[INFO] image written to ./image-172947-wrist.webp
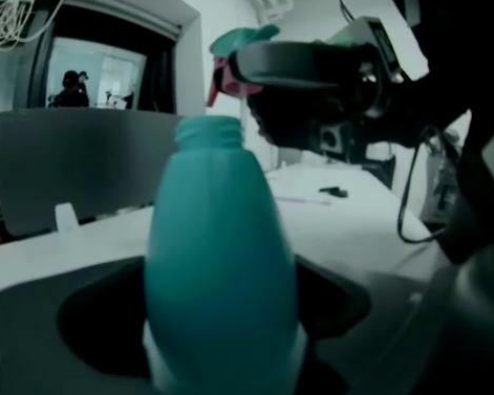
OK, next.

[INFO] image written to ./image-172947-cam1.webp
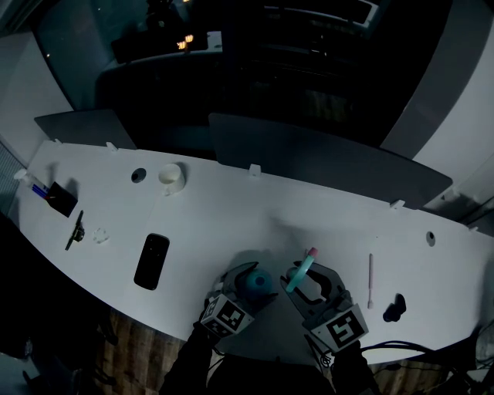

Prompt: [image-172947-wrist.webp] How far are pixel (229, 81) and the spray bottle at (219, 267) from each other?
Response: Measured in 3D, the distance from pixel (229, 81) to the spray bottle at (219, 267) is 0.118 meters.

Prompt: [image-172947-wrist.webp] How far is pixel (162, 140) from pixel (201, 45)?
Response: Between pixel (162, 140) and pixel (201, 45), the distance is 0.706 meters.

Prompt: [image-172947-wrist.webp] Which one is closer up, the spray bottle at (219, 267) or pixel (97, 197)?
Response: The nearer to the camera, of the spray bottle at (219, 267) and pixel (97, 197), is the spray bottle at (219, 267).

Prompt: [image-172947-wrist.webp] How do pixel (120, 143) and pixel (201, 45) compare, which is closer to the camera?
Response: Between pixel (120, 143) and pixel (201, 45), the one closer to the camera is pixel (120, 143).

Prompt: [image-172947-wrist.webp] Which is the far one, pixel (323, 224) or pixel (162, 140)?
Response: Of the two, pixel (323, 224) and pixel (162, 140), the farther is pixel (162, 140).

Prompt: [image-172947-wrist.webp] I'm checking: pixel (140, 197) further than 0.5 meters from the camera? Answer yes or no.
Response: no

